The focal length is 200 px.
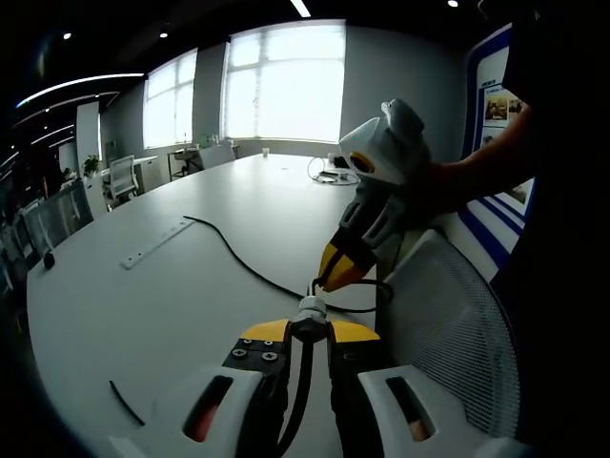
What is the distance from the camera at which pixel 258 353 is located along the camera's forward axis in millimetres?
74

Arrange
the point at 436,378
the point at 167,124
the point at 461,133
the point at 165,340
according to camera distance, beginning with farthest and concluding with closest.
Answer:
the point at 167,124 > the point at 461,133 > the point at 165,340 > the point at 436,378

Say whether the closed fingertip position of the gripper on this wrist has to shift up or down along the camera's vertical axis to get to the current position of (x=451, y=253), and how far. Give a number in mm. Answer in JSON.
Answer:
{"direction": "up", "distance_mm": 24}

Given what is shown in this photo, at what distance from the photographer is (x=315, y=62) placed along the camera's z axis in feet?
6.315

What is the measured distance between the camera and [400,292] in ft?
1.085

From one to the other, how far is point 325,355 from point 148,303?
34.6 cm

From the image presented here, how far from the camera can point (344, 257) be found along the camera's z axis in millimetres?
203

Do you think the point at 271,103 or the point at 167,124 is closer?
the point at 271,103

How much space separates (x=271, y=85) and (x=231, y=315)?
288.8 centimetres

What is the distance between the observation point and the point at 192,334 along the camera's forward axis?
259 mm

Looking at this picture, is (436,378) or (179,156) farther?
(179,156)

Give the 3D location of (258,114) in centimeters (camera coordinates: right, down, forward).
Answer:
(-69.7, -164.6, 244.7)

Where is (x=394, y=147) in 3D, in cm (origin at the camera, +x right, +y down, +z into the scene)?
(7.2, -7.0, 14.8)

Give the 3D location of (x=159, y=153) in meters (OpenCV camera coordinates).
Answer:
(-3.165, -1.656, 3.208)

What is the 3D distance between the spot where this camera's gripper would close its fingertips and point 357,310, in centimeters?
25.0

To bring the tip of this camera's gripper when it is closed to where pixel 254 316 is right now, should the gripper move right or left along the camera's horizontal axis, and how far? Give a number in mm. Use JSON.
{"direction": "left", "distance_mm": 96}

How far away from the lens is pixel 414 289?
0.302 metres

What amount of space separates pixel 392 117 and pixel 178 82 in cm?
444.7

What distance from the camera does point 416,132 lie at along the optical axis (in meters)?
0.137

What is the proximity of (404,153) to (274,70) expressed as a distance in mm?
2943

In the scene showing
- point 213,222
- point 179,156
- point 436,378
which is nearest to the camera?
point 436,378

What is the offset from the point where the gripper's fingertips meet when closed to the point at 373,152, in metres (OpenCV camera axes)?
(0.050, -0.123, 0.036)

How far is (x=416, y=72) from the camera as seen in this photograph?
5.097 ft

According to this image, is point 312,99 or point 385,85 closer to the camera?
point 385,85

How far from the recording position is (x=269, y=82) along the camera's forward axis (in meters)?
2.200

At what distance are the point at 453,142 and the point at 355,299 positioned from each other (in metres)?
2.439

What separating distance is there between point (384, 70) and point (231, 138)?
234.8 cm
